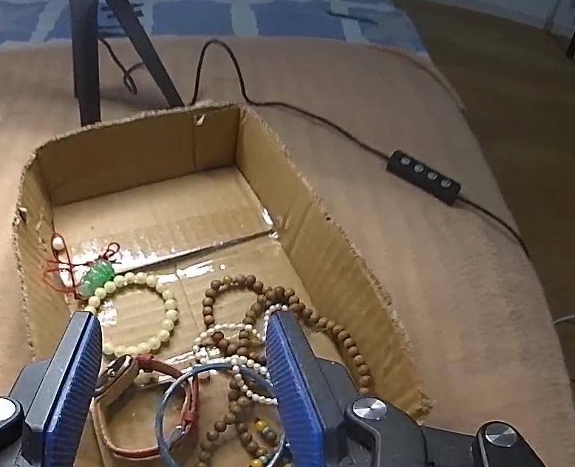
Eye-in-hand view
Let me know the depth of the spot at pixel (554, 99). Answer: 125 centimetres
Please compute the straight-line distance between the spot at pixel (554, 99) and the spot at pixel (242, 161). Answer: 134 centimetres
nearer the camera? the spot at pixel (167, 84) or the spot at pixel (550, 10) Answer: the spot at pixel (167, 84)
What distance is there between the spot at pixel (504, 86) and the spot at pixel (550, 10)? Answer: 82 centimetres
What depth would a depth sensor at the camera report for the spot at pixel (504, 86)? Answer: 123 centimetres
60 centimetres — is the spot at pixel (280, 92) closer than that to the camera? Write 1 for yes and 0 for no. Answer: 1
How much distance separates the camera from the spot at pixel (242, 161)? Answer: 35 centimetres
Distance of the spot at pixel (509, 95) from the lens? Answer: 120 centimetres
